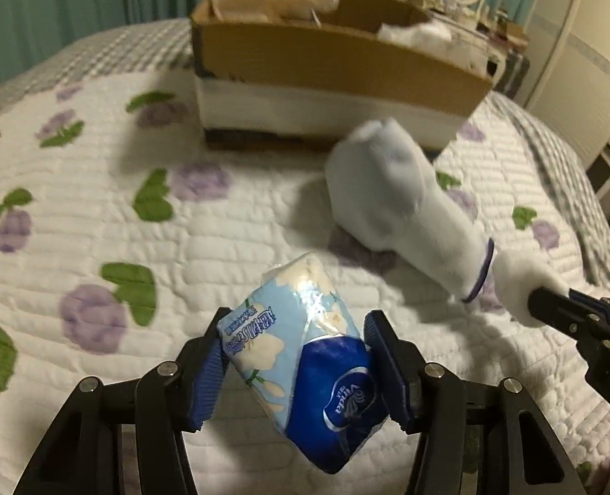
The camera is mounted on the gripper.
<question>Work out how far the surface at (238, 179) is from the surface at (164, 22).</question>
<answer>Roughly 0.370 m</answer>
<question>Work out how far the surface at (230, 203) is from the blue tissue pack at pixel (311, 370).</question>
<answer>Roughly 0.113 m</answer>
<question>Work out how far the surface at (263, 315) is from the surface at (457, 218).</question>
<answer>Roughly 0.115 m</answer>
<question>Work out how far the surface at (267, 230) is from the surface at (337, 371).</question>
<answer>Roughly 0.097 m</answer>
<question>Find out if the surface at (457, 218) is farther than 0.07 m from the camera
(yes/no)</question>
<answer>Yes</answer>
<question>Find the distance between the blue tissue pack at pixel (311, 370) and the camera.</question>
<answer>Roughly 0.082 m</answer>
